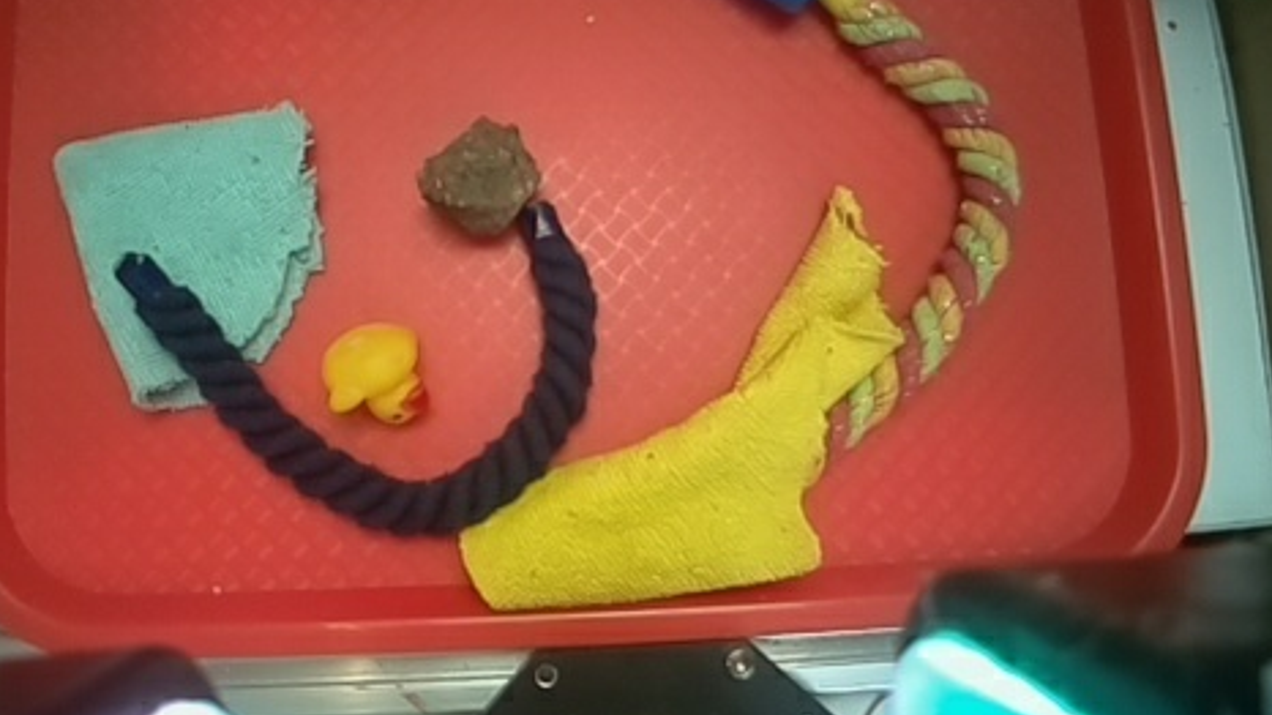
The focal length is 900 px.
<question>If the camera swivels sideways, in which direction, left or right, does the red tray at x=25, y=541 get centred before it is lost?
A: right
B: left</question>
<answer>B</answer>
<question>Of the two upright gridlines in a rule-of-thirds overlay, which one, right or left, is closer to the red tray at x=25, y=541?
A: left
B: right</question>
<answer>A</answer>
